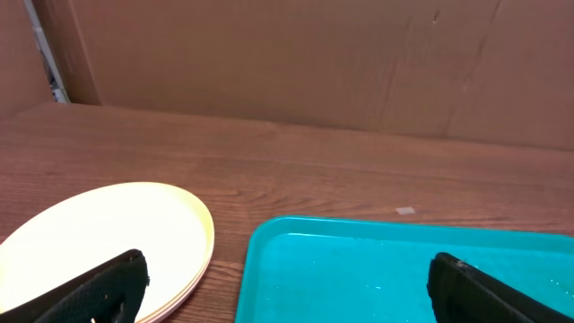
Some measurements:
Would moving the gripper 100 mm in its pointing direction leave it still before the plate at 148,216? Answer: yes
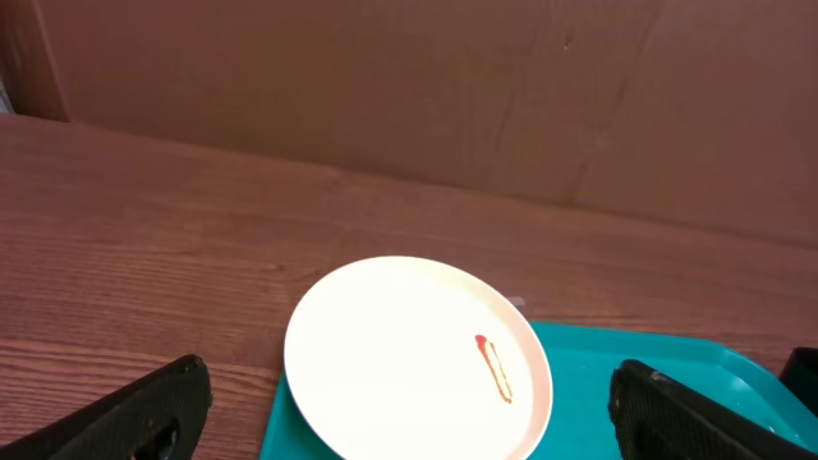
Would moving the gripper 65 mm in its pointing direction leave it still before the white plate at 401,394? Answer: yes
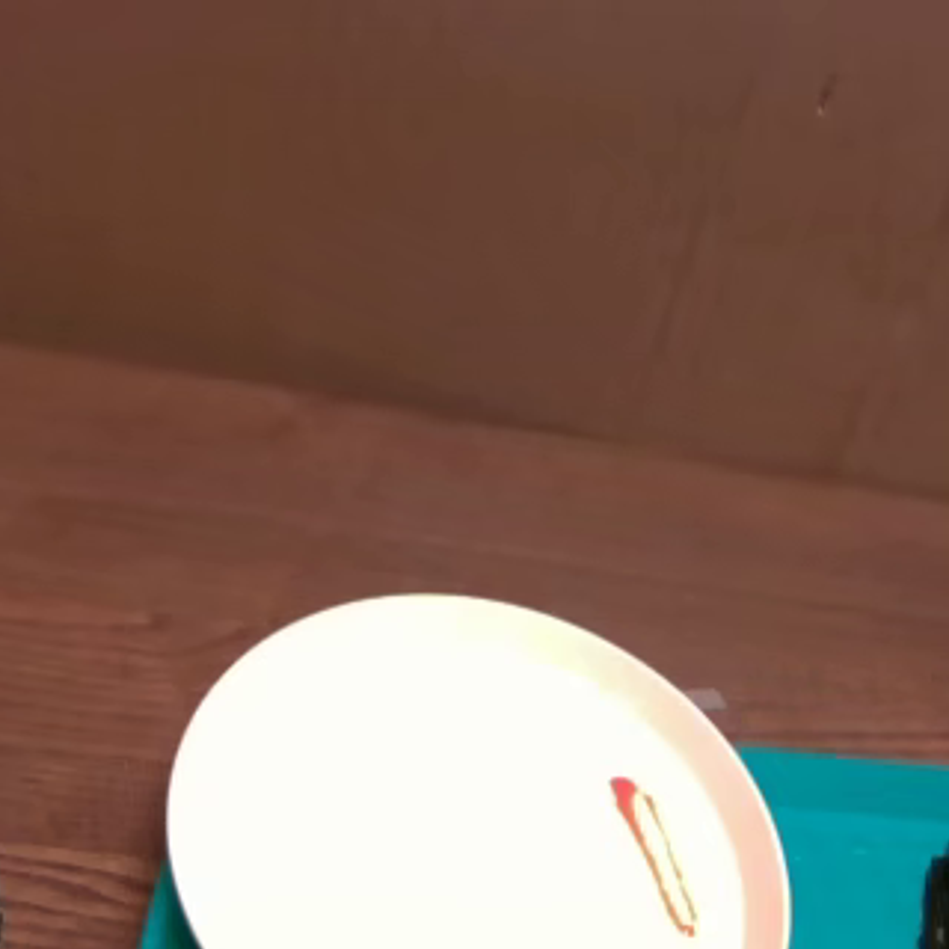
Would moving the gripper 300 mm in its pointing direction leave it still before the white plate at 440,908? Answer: no
